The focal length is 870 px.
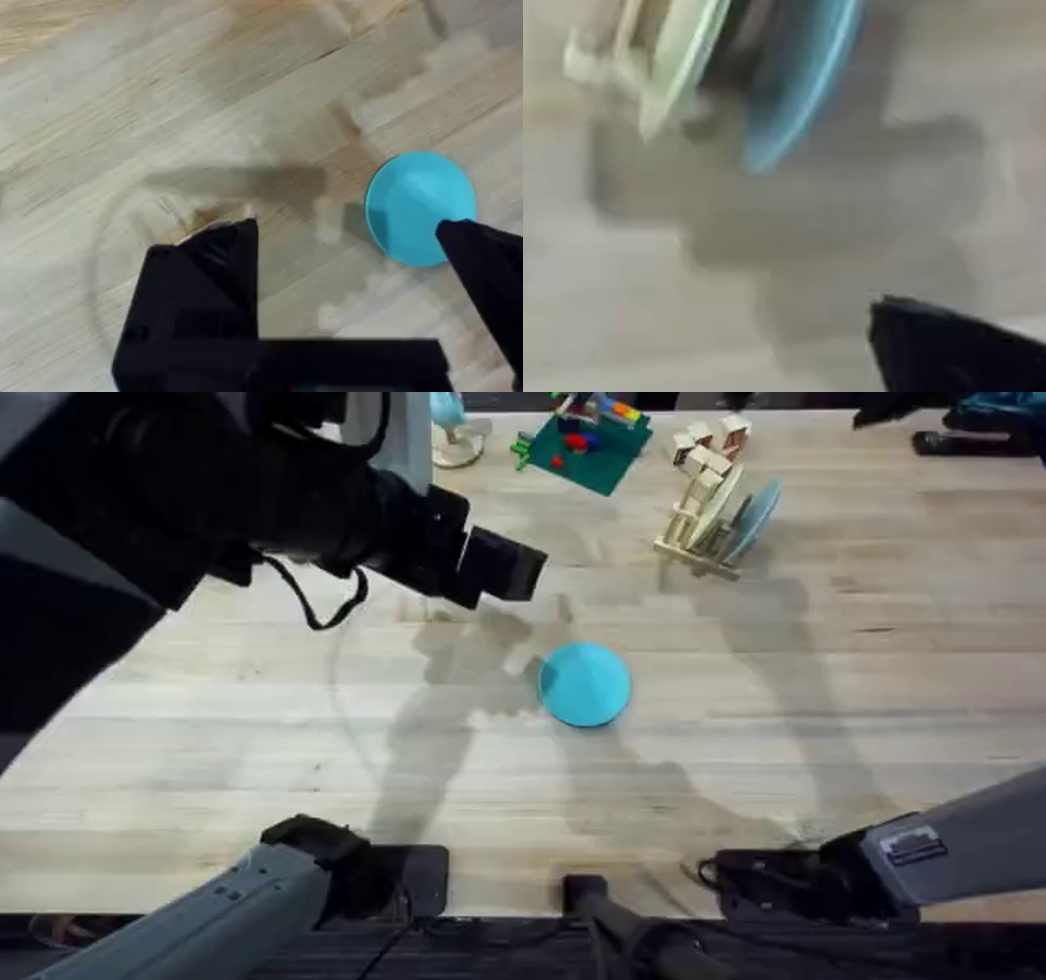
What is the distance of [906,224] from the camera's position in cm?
46.4

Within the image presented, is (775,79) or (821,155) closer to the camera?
(775,79)

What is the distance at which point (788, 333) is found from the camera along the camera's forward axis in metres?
0.465

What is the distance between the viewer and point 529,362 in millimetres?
451

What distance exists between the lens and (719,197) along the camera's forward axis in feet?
1.481

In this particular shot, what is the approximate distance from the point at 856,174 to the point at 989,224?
0.074m

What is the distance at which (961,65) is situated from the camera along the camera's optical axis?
45.8 centimetres

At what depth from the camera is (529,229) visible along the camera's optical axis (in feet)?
1.450

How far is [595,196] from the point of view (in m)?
0.444

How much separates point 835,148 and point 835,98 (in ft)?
0.082

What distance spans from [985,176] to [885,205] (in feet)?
0.172

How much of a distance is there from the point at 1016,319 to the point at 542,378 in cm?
25.5

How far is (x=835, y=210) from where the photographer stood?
459 millimetres

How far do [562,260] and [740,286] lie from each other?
95 millimetres

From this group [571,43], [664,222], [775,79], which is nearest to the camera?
[775,79]

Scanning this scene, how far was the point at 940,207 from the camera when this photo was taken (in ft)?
1.526

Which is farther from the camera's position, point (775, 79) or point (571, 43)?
point (571, 43)

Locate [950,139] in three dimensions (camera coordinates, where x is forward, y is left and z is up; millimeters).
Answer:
(461, -82, 28)

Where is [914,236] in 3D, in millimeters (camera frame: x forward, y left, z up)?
(466, -66, -22)

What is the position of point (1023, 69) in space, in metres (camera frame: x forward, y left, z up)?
(0.461, -0.117, 0.062)

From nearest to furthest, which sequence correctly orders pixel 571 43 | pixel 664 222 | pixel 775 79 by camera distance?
pixel 775 79 < pixel 571 43 < pixel 664 222

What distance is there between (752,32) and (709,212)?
0.093 metres
